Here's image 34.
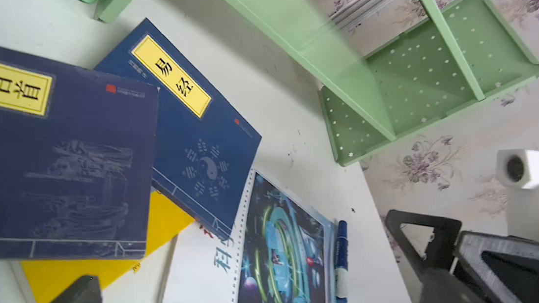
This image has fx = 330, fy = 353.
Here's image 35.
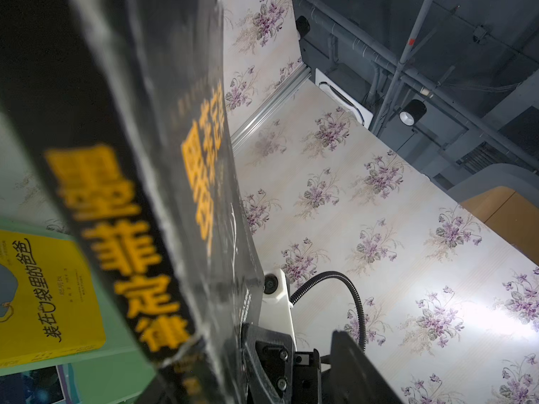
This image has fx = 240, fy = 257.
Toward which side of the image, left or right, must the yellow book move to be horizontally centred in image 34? right
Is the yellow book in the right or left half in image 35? left
